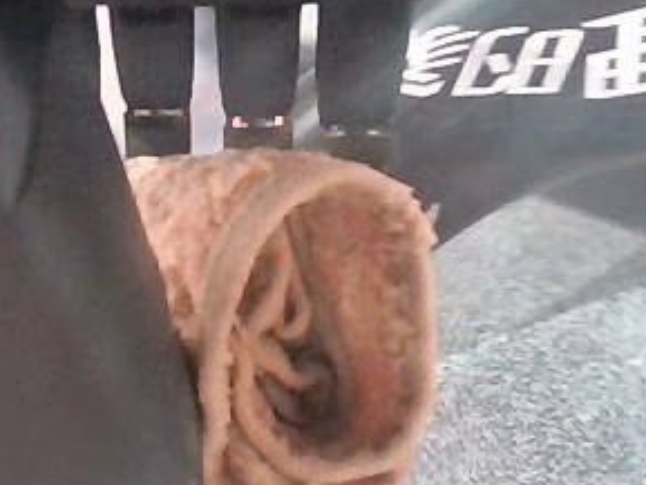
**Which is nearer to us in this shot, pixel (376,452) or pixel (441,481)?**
pixel (376,452)

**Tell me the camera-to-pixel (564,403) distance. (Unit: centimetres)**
roughly 49.0 cm

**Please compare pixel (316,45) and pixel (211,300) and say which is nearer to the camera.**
pixel (211,300)

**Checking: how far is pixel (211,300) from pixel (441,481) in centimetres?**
roughly 46.3 cm

